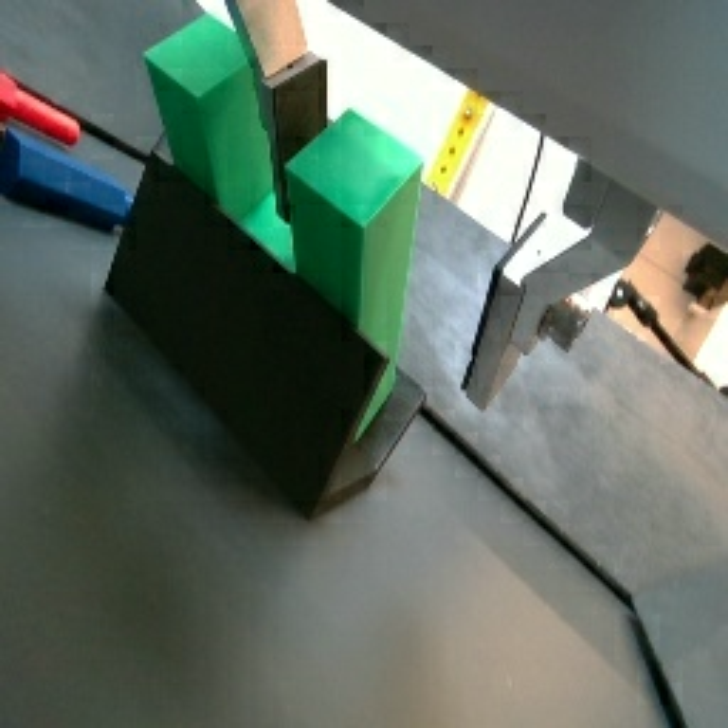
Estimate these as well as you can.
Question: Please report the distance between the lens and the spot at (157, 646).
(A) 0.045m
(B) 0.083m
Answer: (B) 0.083m

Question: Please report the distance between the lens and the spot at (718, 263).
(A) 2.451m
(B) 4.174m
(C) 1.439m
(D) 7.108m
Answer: (B) 4.174m

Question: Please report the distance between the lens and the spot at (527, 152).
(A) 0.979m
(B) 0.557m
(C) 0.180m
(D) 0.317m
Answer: (B) 0.557m

